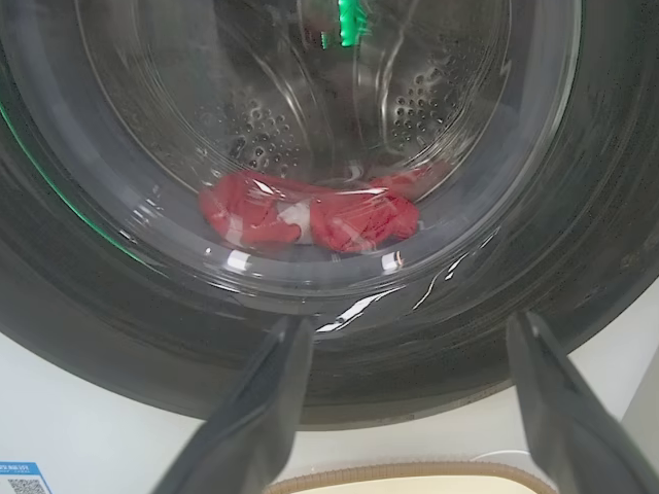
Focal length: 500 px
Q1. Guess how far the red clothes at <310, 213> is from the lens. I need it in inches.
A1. 16.0 in

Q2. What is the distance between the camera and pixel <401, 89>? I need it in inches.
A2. 13.9 in

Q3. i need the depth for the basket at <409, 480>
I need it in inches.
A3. 16.9 in

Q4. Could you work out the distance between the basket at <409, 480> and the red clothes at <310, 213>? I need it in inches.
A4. 9.9 in

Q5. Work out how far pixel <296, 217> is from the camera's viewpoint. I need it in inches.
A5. 15.9 in

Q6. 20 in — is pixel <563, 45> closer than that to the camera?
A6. Yes

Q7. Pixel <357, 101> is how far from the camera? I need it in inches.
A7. 14.4 in

